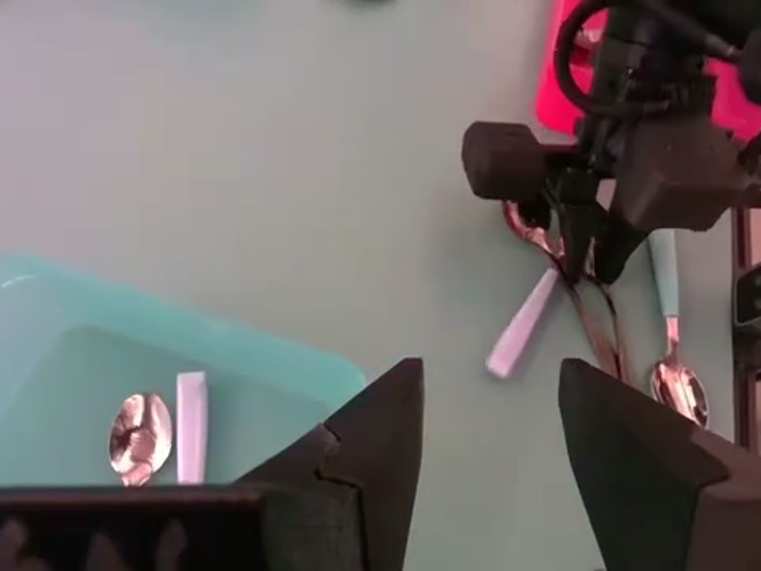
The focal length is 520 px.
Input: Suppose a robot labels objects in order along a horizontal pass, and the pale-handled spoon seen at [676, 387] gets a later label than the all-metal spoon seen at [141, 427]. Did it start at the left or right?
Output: left
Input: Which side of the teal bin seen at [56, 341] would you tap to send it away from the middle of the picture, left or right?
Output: right
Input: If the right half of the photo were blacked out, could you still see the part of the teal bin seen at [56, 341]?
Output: yes
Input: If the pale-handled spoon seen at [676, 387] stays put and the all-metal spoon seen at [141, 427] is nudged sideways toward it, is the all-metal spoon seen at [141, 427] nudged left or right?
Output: right
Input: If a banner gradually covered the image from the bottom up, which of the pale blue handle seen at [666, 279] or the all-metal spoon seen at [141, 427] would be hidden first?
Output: the all-metal spoon
